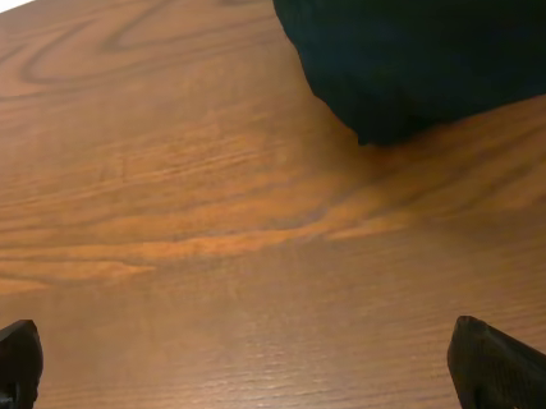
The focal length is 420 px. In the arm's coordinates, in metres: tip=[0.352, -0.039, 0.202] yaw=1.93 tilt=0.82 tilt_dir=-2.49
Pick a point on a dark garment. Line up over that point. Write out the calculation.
Dark garment: at (429, 47)
Spot straight below the gripper: (332, 351)
Error right in the picture ≈ 0.085 m
Error up in the picture ≈ 0.206 m
Picture right, in the arm's axes = (cos(yaw), sin(yaw)) = (cos(1.93), sin(1.93)) = (-0.352, 0.936)
Picture up, in the arm's axes = (-sin(yaw), cos(yaw)) = (-0.936, -0.352)
Move = error right × picture right + error up × picture up = 0.085 × (-0.352, 0.936) + 0.206 × (-0.936, -0.352) = (-0.223, 0.007) m
New position = tip + move = (0.352, -0.039) + (-0.223, 0.007) = (0.129, -0.032) m
Distance to move = √((-0.223)² + 0.007²) = 0.223 m
Already lined up (within 0.02 m)? 0.223 ≥ 0.02, so no
